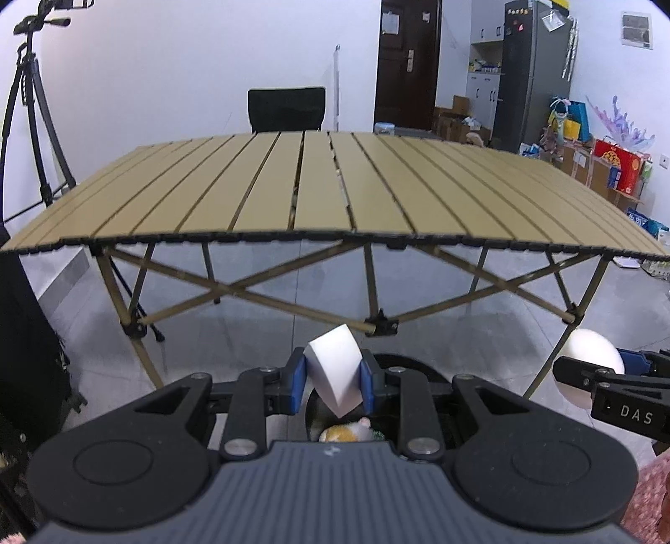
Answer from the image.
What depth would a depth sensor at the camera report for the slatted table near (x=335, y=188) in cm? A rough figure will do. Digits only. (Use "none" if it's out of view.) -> 38
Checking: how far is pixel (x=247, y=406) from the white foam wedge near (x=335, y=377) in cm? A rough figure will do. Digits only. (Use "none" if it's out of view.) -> 5
